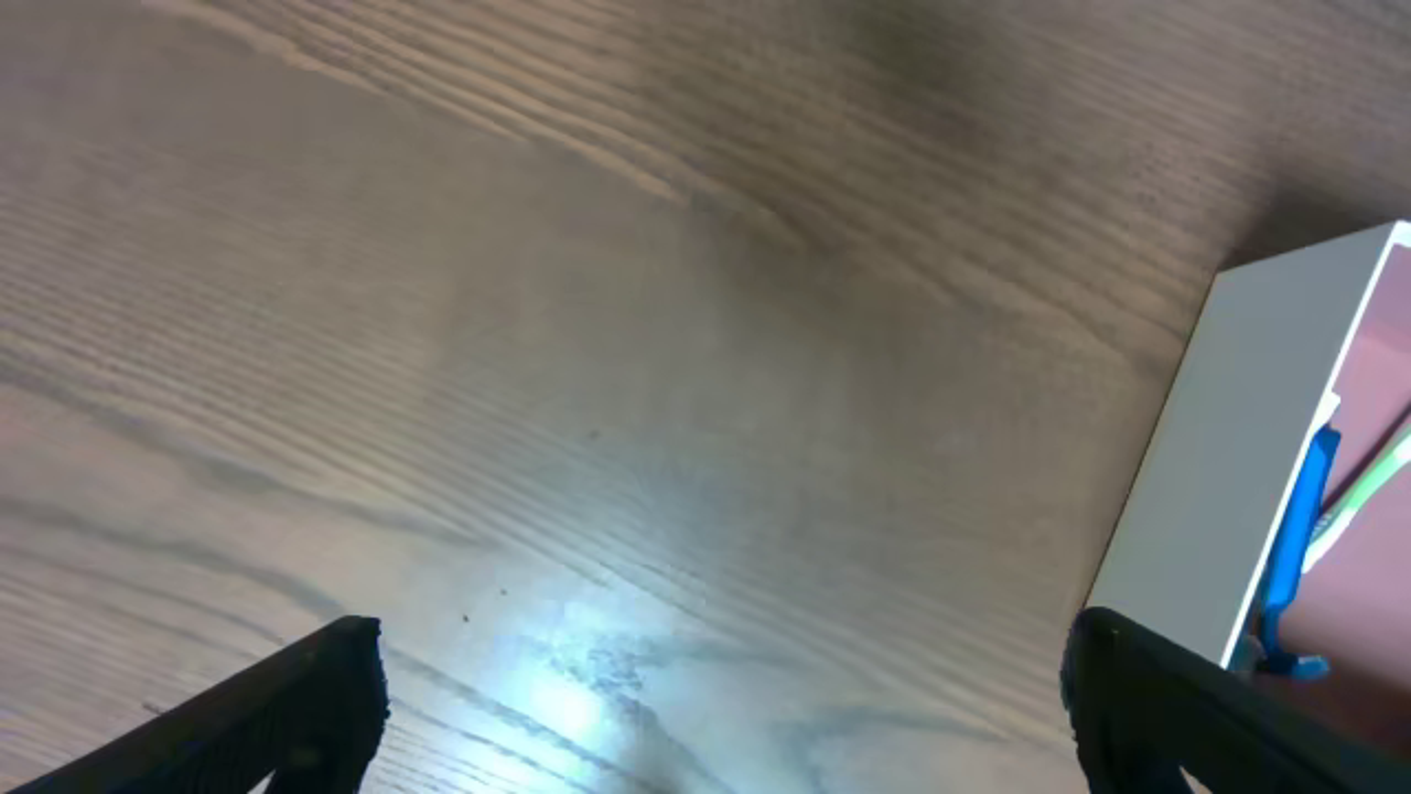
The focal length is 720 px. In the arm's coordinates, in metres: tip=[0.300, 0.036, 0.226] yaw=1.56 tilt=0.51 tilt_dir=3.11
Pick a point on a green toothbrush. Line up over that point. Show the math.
Green toothbrush: at (1374, 477)
Where the gripper would land: (700, 499)
Gap right in the image: about 0.310 m
Gap up in the image: about 0.012 m
Image right, in the arm's axes = (cos(yaw), sin(yaw)) = (cos(1.56), sin(1.56)) = (0.011, 1.000)
Image up, in the arm's axes = (-sin(yaw), cos(yaw)) = (-1.000, 0.011)
Move = gap right * image right + gap up * image up = 0.310 * (0.011, 1.000) + 0.012 * (-1.000, 0.011) = (-0.009, 0.310) m
Goal = tip + move = (0.300, 0.036) + (-0.009, 0.310) = (0.291, 0.346) m
Distance to move = sqrt((-0.009)^2 + 0.310^2) = 0.310 m
Lined up already (within 0.02 m)? 0.310 >= 0.02, so no
